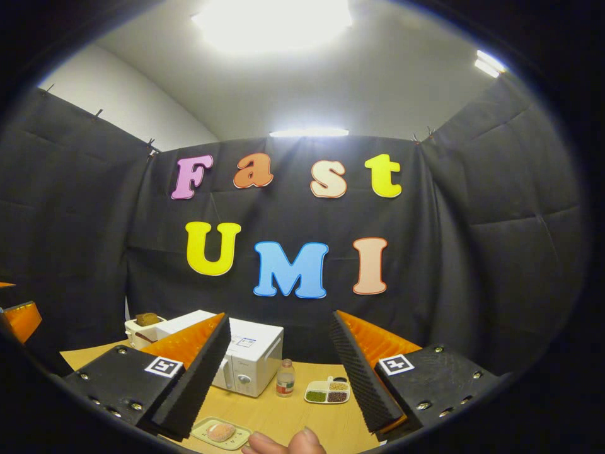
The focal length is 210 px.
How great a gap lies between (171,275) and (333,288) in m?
0.867

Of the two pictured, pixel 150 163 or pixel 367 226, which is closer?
pixel 367 226

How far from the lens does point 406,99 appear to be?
1.850m

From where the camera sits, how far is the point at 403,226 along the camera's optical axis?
0.938 meters

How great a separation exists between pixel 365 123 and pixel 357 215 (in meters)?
2.328

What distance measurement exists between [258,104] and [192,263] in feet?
8.435

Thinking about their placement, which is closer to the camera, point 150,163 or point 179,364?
point 179,364

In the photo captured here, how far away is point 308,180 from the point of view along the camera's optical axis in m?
1.041

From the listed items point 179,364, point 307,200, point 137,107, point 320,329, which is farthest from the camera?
point 137,107

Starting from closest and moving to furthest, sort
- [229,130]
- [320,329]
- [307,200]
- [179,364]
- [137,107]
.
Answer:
[179,364], [320,329], [307,200], [137,107], [229,130]

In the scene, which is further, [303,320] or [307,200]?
[307,200]

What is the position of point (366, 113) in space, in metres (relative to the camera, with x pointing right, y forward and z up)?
(0.934, 2.287, 1.760)

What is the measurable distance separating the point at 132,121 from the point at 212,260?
2.392m

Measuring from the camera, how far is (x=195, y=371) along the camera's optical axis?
0.061 meters

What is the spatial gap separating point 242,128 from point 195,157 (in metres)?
2.140

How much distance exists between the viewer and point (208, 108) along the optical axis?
2293 mm

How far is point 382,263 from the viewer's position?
35.22 inches

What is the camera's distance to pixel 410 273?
0.864 metres

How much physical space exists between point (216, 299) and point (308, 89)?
105.48 inches

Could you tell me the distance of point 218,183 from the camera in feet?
3.533

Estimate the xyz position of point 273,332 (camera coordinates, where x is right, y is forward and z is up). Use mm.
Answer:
(-91, 602, -412)

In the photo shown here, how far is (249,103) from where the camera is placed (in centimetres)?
226.7

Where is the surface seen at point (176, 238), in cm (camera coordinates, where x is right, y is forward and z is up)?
(-71.3, 98.4, -7.3)
